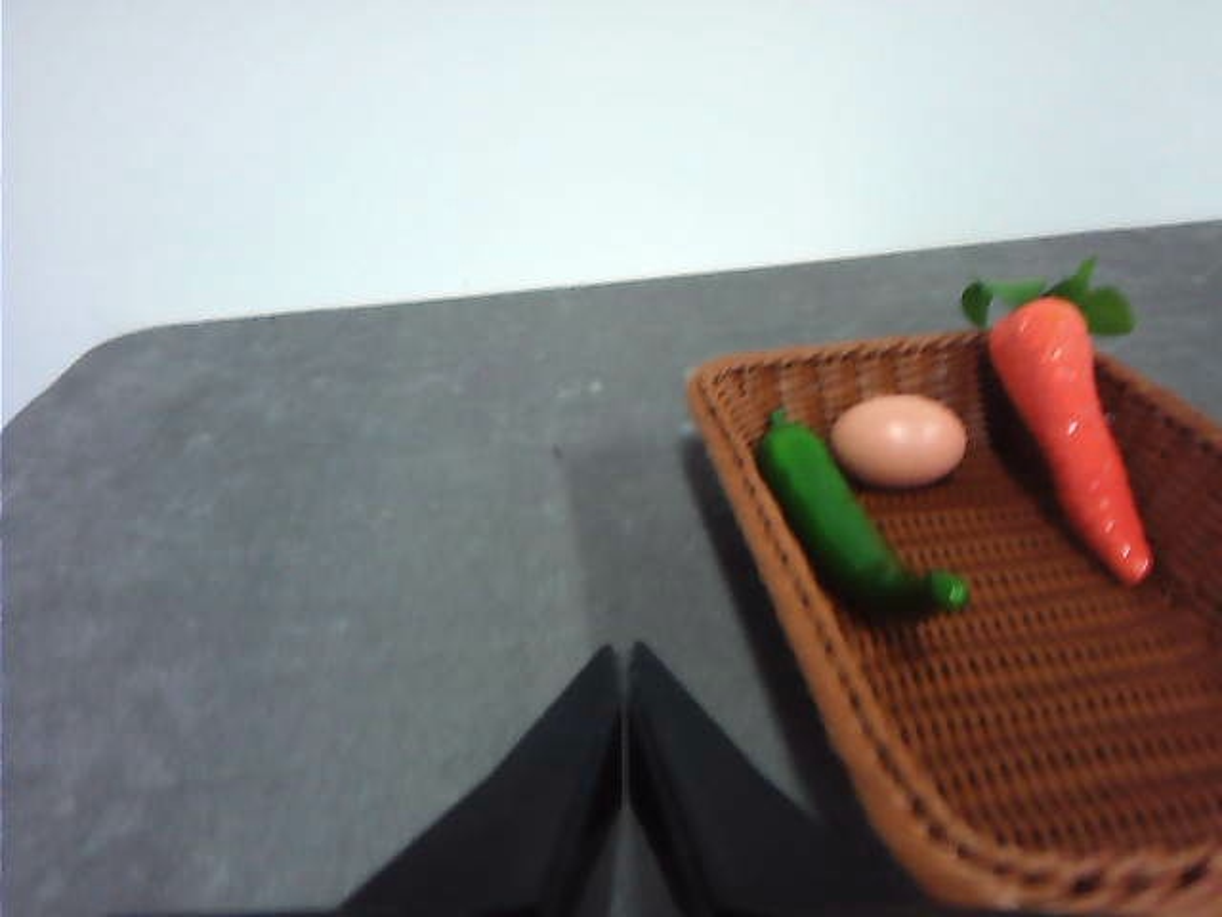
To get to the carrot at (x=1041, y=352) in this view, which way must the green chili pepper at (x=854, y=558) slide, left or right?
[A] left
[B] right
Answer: B
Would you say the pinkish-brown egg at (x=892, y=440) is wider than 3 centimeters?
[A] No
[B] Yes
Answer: B
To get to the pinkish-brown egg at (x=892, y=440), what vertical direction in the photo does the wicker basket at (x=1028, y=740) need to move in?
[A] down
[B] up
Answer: B
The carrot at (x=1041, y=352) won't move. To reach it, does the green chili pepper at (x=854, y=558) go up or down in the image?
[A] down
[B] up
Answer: B
